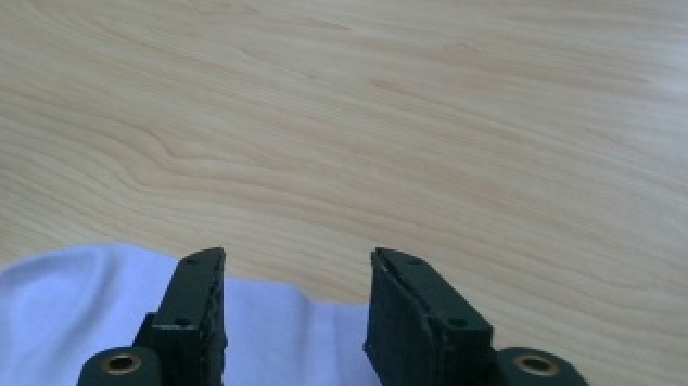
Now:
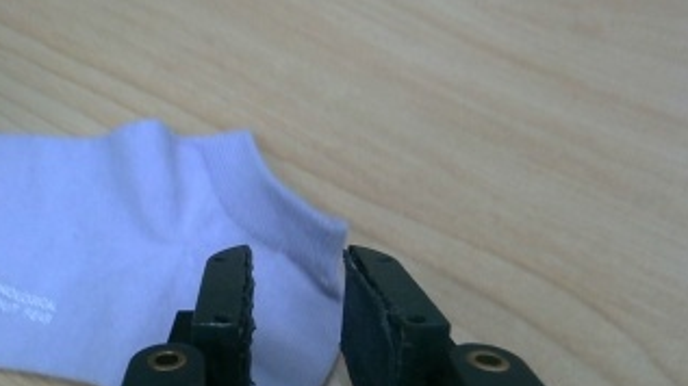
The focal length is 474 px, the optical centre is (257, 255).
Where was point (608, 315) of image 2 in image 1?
[153, 133]
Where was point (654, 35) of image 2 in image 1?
[221, 33]
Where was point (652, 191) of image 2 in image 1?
[191, 90]
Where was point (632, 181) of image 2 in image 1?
[185, 88]
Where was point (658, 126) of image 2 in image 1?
[205, 67]
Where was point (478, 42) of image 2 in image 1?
[140, 42]
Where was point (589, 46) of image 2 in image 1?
[190, 39]
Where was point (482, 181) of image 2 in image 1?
[119, 94]
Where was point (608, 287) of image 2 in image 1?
[157, 124]
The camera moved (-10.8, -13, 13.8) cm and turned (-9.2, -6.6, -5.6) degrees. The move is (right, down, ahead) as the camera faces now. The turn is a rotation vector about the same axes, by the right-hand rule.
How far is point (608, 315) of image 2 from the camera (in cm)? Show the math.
Match in image 1: (153, 133)
Lens distortion: small
Corrected for the turn = (153, 133) rotated by (9.2, 6.6, 5.6) degrees = (221, 43)
Disparity in x = 221 - 608 = -387 px
Pixels from centre = 221 - 257 = -36 px
Depth = (focal length * move right - pixels from centre * move ahead) / disparity = (474 * (-10.8) - (-36) * 13.8) / (-387) = (-5119.2 - (-496.8)) / (-387) = -4622.4 / (-387) = 11.9 cm
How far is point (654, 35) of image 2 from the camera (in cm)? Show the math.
Match in image 1: (221, 33)
Lens distortion: small
Corrected for the turn = (221, 33) rotated by (9.2, 6.6, 5.6) degrees = (303, -68)
Disparity in x = 303 - 654 = -351 px
Pixels from centre = 303 - 257 = 46 px
Depth = (focal length * move right - pixels from centre * move ahead) / disparity = (474 * (-10.8) - 46 * 13.8) / (-351) = (-5119.2 - 634.8) / (-351) = -5754 / (-351) = 16.4 cm
